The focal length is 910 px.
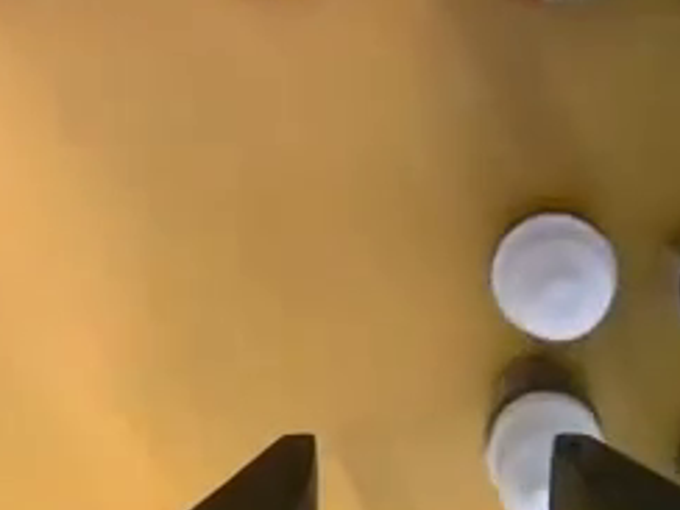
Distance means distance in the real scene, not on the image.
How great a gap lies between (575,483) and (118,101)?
11.3cm

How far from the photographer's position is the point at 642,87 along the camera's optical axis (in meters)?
0.16

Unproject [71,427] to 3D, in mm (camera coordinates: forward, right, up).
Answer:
(184, -55, -35)

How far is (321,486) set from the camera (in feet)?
0.58

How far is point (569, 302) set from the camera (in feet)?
0.39

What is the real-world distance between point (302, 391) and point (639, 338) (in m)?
0.06

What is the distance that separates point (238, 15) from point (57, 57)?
36mm

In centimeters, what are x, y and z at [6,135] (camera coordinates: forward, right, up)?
(17.8, -6.4, 2.3)

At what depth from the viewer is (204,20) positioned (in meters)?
0.17

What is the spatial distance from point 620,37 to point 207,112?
74 millimetres

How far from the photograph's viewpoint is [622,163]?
0.518 feet

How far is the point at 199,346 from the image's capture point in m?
0.18

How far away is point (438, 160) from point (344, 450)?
5.8cm

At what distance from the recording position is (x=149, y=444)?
0.596 feet

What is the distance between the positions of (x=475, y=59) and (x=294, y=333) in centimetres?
6.0

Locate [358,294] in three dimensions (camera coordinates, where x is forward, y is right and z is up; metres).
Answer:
(0.170, 0.003, -0.008)

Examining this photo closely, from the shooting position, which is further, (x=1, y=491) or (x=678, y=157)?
(x=1, y=491)

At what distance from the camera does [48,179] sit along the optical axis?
7.00 inches

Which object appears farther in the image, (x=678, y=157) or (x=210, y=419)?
(x=210, y=419)

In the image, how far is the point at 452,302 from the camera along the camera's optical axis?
0.547 ft
